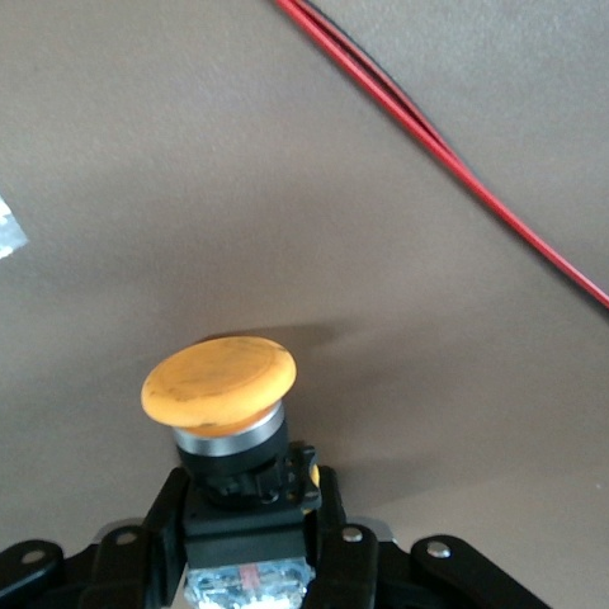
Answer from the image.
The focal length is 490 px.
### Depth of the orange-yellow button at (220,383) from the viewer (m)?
0.114 meters

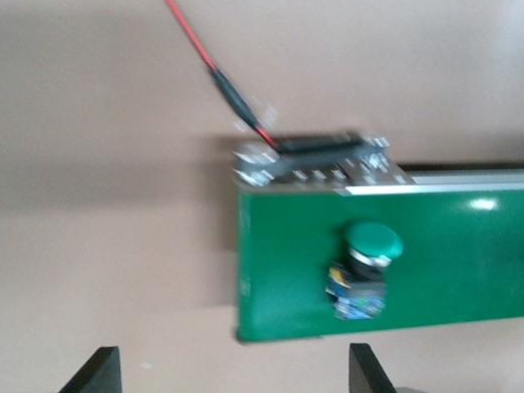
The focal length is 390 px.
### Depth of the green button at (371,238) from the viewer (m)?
0.296 meters

